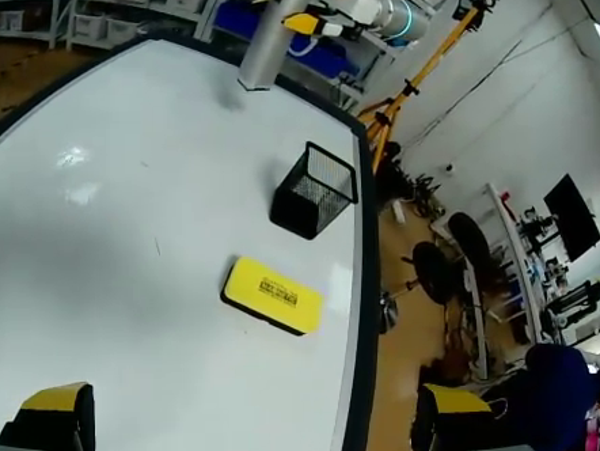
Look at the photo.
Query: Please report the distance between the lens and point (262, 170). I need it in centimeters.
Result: 44.3 centimeters
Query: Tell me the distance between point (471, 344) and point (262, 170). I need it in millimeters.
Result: 2439 millimeters
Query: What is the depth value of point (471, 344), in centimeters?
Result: 199.3 centimeters
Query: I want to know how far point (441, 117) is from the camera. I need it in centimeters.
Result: 227.8 centimeters
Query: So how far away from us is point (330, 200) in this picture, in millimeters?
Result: 345 millimeters
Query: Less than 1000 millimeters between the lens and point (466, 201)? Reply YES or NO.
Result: NO
